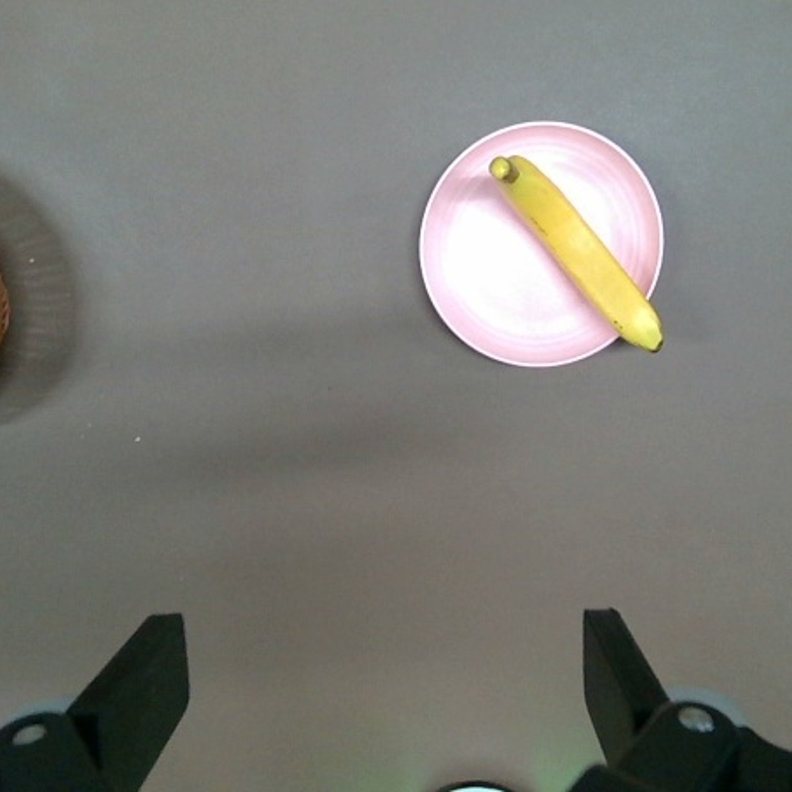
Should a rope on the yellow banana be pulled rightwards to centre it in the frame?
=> no
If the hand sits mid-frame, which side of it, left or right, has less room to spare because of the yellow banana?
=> right
